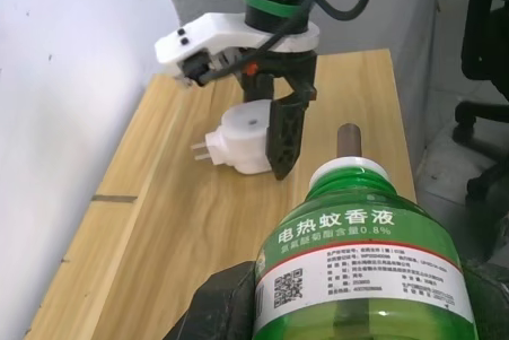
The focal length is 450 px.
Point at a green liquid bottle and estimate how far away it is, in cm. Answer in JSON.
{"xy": [366, 323], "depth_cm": 6.7}
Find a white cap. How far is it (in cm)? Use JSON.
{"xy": [338, 163], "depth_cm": 9.6}
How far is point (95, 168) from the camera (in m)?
0.428
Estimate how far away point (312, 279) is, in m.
0.072
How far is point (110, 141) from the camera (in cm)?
46.0
